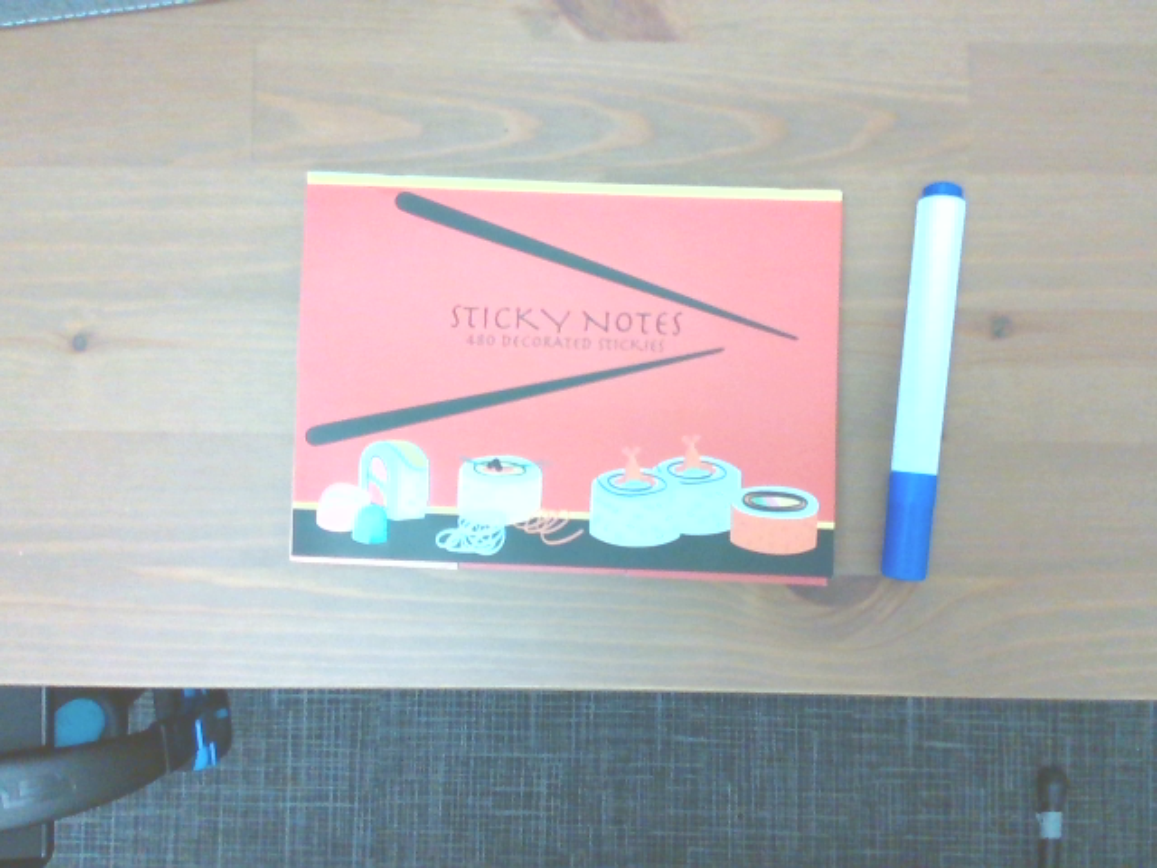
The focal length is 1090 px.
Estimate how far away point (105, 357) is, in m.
0.372
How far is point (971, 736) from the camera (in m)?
1.087
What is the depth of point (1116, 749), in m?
1.082
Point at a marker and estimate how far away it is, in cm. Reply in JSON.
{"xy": [937, 239], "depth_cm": 35.3}
